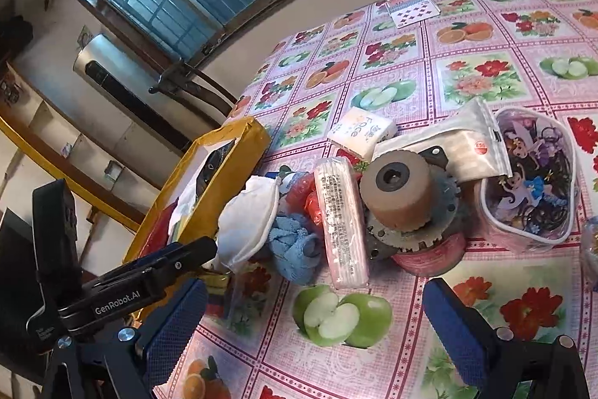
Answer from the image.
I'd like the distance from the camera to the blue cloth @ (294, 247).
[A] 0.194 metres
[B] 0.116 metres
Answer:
A
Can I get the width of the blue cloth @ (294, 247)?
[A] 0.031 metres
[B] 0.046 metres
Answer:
B
